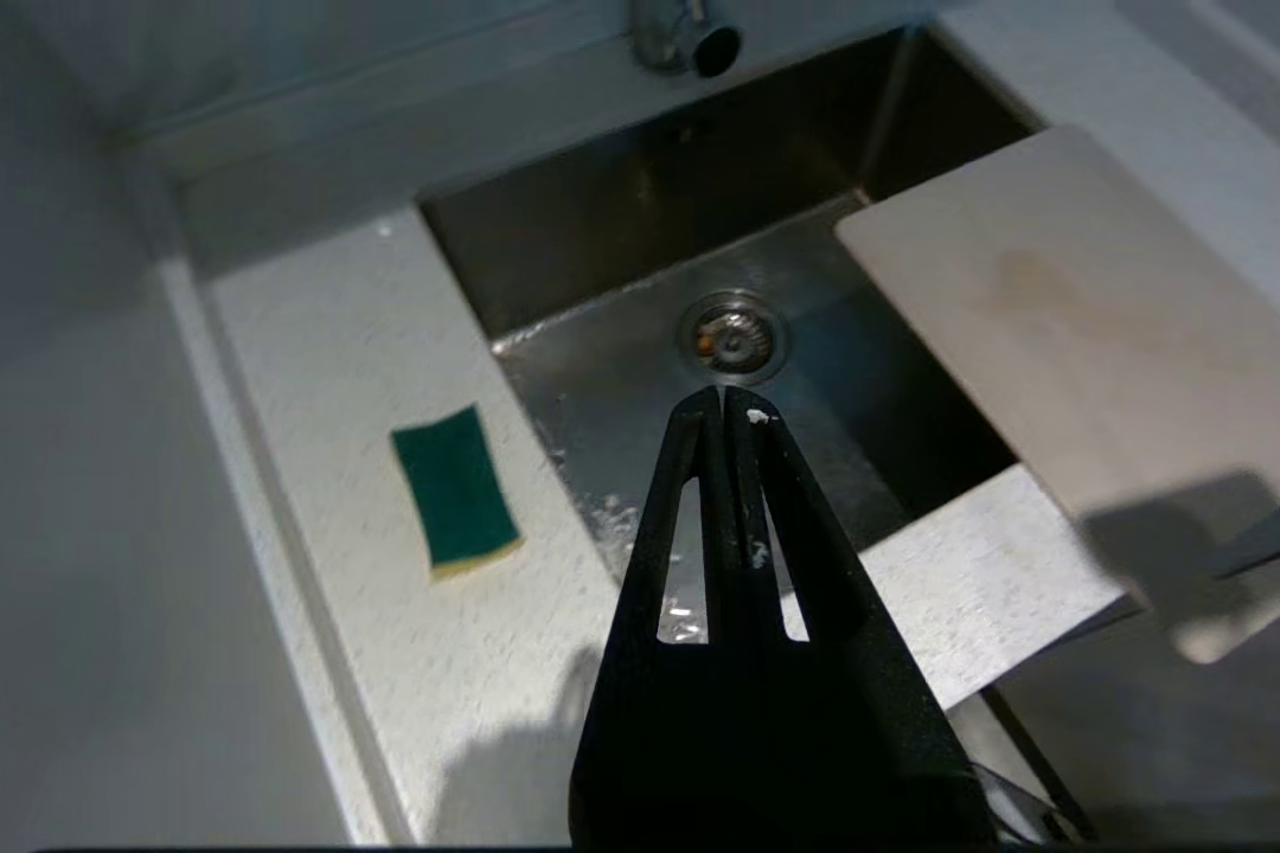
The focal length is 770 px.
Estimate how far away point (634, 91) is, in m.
0.647
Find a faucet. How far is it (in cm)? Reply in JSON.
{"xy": [678, 45], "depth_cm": 59.1}
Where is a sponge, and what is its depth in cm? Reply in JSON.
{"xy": [441, 448], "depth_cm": 48.6}
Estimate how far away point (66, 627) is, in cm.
23.6
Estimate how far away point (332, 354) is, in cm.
52.4
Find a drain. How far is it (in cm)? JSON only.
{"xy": [731, 341], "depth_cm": 79.7}
